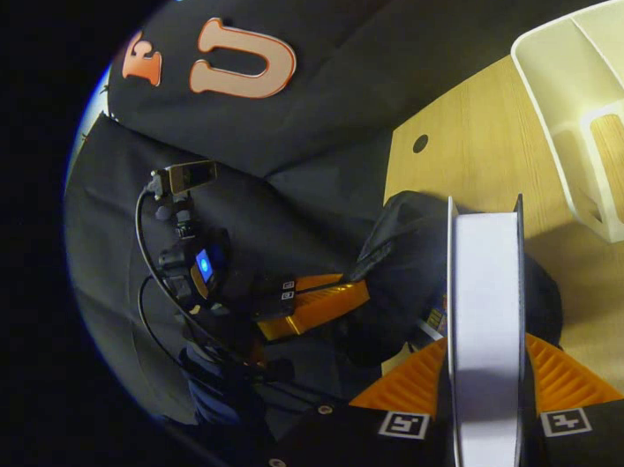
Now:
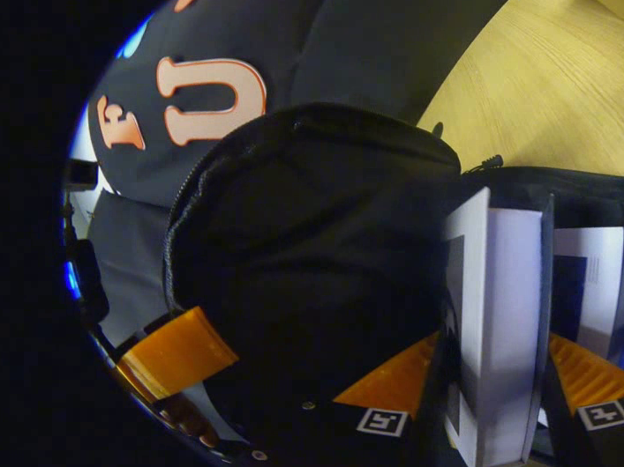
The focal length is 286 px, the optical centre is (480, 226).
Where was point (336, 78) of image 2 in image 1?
[355, 77]
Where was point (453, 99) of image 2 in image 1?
[442, 120]
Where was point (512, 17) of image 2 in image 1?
[511, 75]
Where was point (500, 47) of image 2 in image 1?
[492, 99]
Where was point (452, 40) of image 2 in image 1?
[458, 71]
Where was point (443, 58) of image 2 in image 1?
[445, 82]
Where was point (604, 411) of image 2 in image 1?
on the gripper
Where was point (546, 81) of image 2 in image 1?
[510, 151]
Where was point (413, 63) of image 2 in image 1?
[420, 81]
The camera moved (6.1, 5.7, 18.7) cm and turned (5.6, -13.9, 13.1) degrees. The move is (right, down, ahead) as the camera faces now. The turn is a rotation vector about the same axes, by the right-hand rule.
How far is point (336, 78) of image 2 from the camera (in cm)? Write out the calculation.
Match in image 1: (355, 77)
Lens distortion: too large to triangulate
Estimated depth ≈ 44.7 cm
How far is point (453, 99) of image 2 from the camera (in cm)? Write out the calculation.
Match in image 1: (442, 120)
Lens distortion: too large to triangulate
Estimated depth ≈ 47.4 cm
